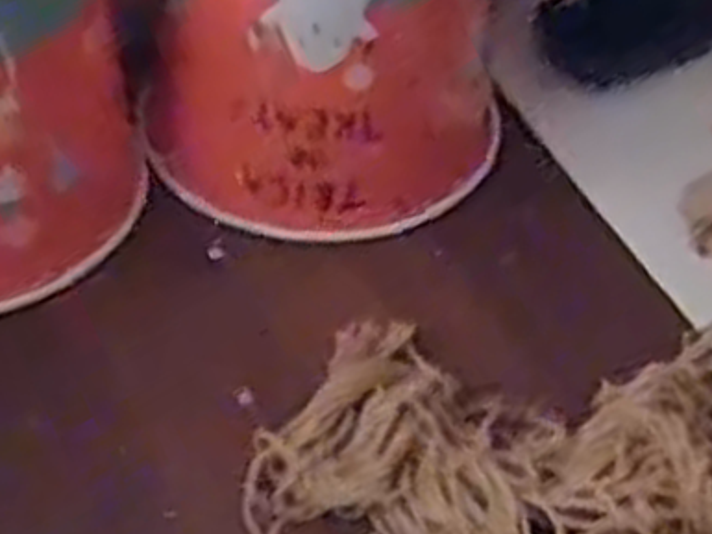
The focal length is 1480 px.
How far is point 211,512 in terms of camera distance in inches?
20.62

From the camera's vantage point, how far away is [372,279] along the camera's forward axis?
626 millimetres

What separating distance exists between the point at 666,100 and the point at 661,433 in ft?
0.85

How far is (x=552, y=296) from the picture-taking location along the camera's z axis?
0.63 m

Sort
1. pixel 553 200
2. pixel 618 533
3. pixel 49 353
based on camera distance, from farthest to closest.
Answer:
pixel 553 200 → pixel 49 353 → pixel 618 533

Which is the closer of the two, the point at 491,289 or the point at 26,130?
the point at 26,130

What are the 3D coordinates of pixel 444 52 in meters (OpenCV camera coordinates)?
(0.037, -0.090, 0.621)

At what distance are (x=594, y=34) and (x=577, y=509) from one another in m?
0.31

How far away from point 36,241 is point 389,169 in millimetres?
148

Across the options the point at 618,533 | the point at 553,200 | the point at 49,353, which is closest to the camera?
the point at 618,533

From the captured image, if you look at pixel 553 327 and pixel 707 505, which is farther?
pixel 553 327

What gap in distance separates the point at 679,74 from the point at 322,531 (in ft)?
1.08

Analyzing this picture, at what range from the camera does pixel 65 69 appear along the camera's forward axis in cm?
56.2

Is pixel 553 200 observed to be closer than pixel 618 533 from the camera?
No

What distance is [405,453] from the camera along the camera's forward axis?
521 millimetres

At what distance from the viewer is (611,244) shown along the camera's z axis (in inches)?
25.69

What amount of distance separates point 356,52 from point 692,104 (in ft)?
0.72

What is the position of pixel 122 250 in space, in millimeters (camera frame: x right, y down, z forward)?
(-97, -7, 613)

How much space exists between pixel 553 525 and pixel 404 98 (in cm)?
19.0

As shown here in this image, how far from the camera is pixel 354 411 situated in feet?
1.74

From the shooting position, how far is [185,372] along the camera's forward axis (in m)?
0.57

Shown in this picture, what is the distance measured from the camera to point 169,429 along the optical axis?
1.814 feet

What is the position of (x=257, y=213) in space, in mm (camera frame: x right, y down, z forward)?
(-42, -23, 626)
